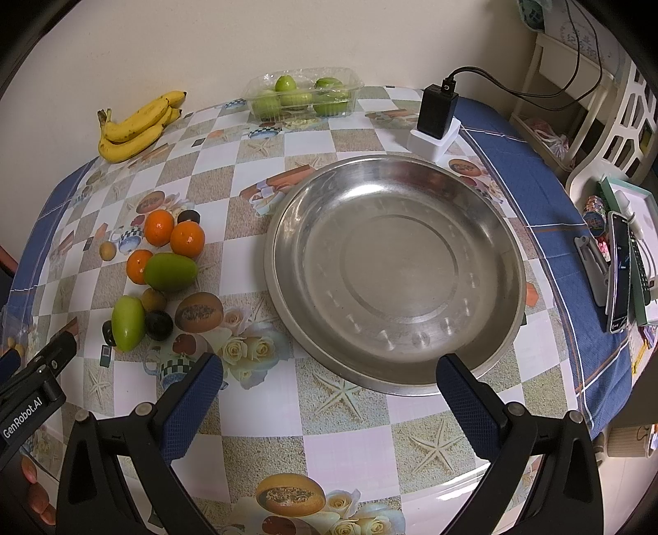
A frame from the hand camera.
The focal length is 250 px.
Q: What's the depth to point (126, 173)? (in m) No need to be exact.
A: Depth: 0.32 metres.
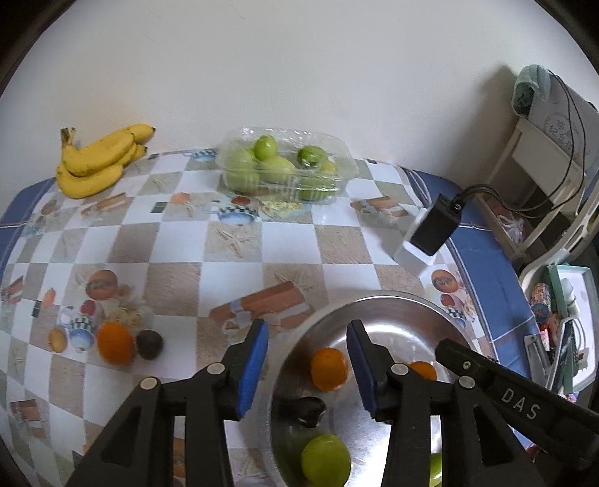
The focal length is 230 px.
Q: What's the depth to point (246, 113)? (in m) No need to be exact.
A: Depth: 0.36 metres.
